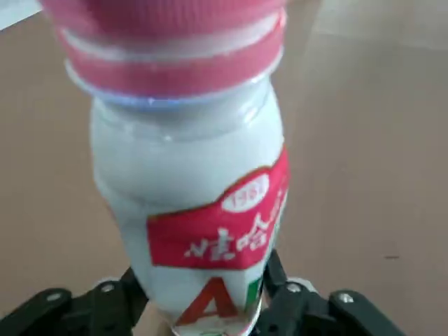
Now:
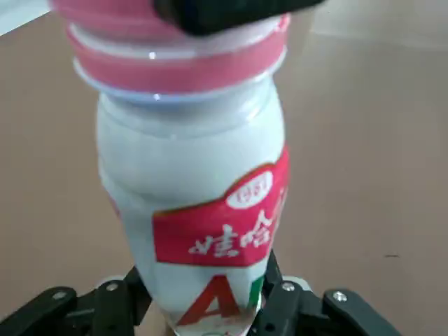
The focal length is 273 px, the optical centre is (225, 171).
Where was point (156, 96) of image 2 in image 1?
[150, 99]
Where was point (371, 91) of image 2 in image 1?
[373, 91]
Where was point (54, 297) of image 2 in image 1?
on the gripper
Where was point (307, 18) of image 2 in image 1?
[310, 16]
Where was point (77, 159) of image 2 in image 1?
[75, 157]
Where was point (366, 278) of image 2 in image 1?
[366, 282]
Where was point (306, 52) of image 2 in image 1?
[308, 52]
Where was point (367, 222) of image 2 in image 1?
[368, 225]
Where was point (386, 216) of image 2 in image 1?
[387, 219]
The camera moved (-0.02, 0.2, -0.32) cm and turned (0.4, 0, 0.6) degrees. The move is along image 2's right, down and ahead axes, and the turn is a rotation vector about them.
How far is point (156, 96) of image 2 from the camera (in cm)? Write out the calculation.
Same point in image 1: (150, 99)
Lens distortion: small
With the camera's turn undone = (150, 99) rotated by (-0.4, 0, -0.6) degrees = (149, 102)
Parallax in x = 149 − 156 = -7 px, too small to triangulate
Estimated depth ≈ 4.9 cm
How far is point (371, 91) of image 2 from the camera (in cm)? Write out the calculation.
Same point in image 1: (373, 91)
Lens distortion: small
With the camera's turn undone = (373, 91) rotated by (-0.4, 0, -0.6) degrees = (372, 92)
Parallax in x = 372 − 371 = 1 px, too small to triangulate
Estimated depth ≈ 34.3 cm
